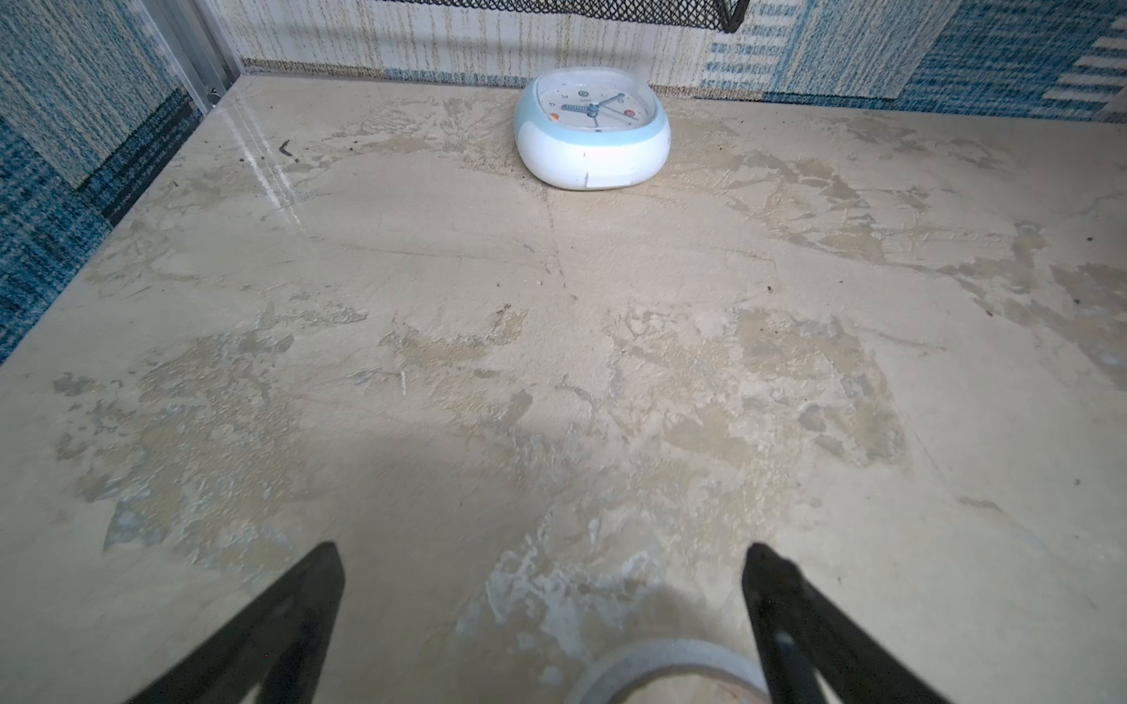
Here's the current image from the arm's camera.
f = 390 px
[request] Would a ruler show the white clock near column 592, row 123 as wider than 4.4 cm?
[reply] Yes
